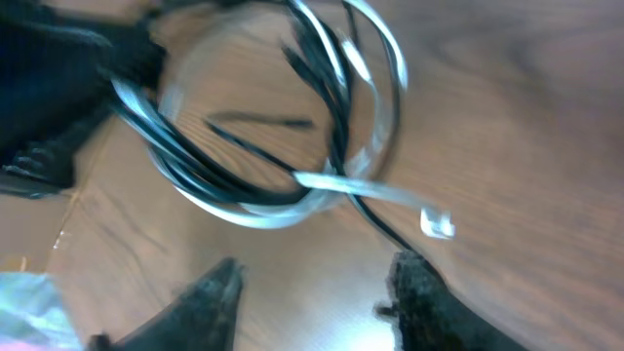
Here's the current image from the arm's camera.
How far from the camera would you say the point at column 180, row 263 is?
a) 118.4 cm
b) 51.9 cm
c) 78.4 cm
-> b
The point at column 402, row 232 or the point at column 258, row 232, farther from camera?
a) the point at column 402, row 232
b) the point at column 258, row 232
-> b
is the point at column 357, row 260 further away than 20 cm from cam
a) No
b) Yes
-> b
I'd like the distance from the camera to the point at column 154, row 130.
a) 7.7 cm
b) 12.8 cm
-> b
